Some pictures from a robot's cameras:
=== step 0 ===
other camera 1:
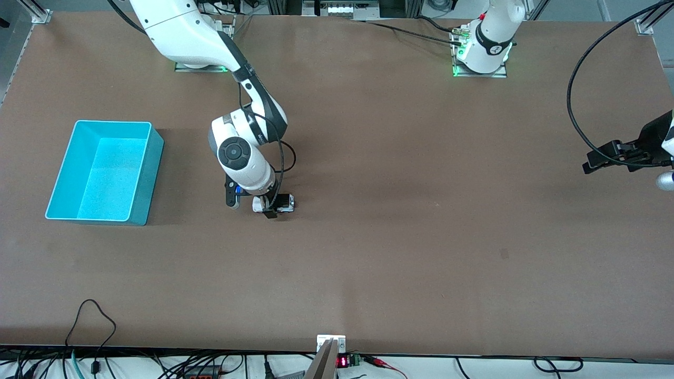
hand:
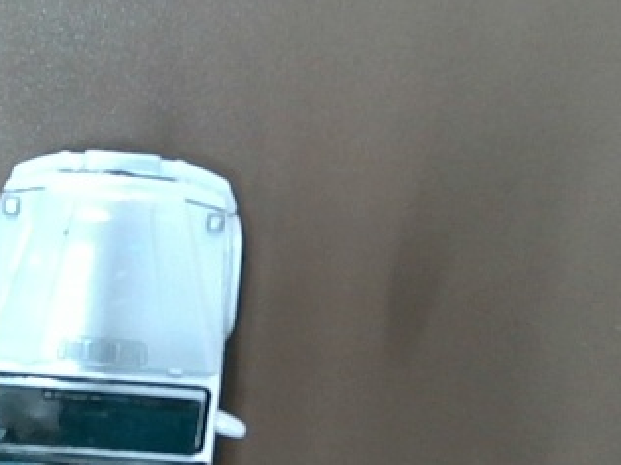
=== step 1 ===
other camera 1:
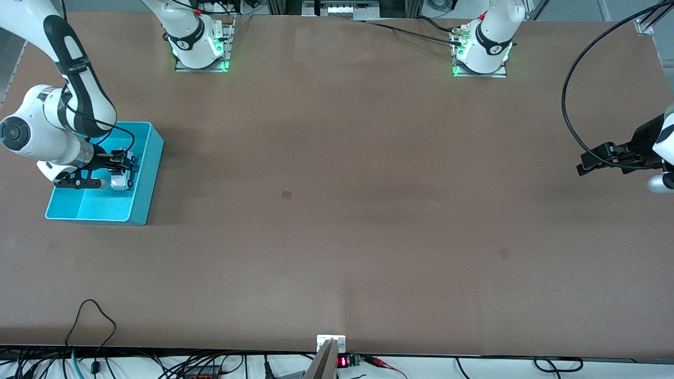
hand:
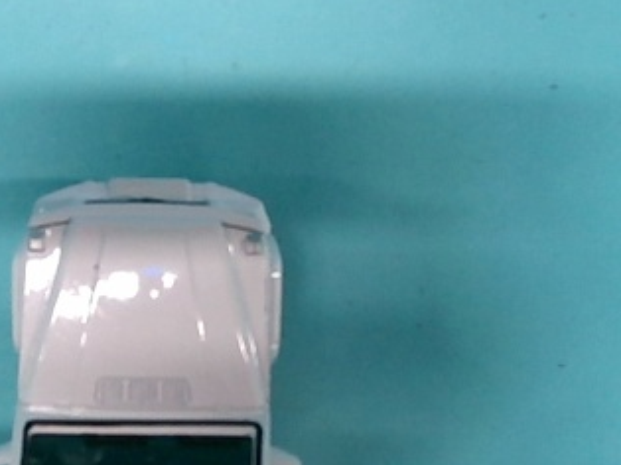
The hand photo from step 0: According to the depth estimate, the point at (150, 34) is 6.6 inches from the camera.
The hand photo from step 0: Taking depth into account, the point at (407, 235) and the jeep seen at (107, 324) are 3.0 inches apart.
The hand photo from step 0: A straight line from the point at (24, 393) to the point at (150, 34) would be 3.3 inches long.
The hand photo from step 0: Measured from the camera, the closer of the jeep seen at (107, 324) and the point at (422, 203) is the jeep seen at (107, 324).
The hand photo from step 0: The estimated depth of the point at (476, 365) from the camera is 7.5 inches.
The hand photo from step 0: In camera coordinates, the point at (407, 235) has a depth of 7.2 inches.
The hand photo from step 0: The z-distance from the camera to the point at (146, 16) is 6.6 inches.
